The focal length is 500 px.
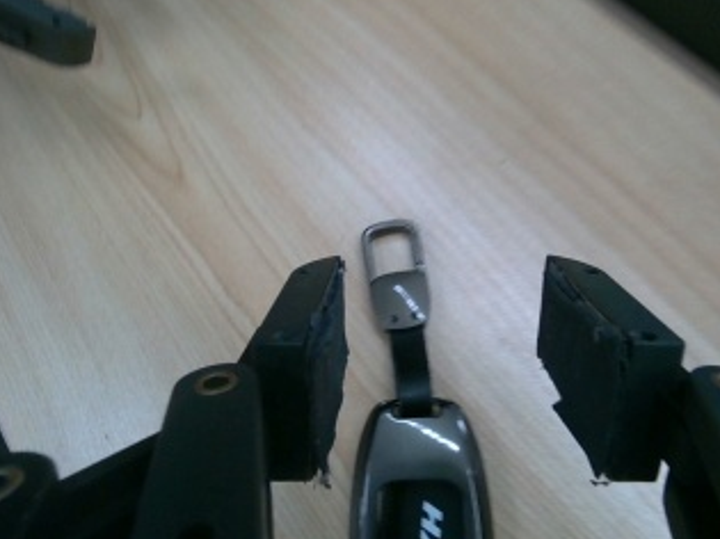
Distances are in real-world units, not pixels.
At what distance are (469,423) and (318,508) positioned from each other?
0.056 meters

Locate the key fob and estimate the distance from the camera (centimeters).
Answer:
(417, 462), 14.6 centimeters

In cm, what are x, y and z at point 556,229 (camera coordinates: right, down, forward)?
(7.5, -1.5, 18.2)

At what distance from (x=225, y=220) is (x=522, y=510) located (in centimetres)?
14.9

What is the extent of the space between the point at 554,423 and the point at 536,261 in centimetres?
5.7

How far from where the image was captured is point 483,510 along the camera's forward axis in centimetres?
14.2

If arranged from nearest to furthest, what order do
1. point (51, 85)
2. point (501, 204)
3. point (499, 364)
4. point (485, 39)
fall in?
point (499, 364), point (501, 204), point (485, 39), point (51, 85)

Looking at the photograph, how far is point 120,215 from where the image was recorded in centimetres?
20.8

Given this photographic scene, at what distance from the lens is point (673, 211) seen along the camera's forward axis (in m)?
0.179

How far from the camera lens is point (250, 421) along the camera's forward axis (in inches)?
2.47

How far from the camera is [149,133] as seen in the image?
8.67 inches

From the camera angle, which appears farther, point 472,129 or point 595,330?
point 472,129

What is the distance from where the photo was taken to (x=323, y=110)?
21.4 centimetres

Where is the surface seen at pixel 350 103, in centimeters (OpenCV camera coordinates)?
(-0.3, -7.1, 21.3)

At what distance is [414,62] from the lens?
21.7 cm

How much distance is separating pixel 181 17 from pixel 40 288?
0.140 m

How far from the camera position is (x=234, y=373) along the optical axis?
73mm

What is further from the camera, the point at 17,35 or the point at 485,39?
the point at 485,39
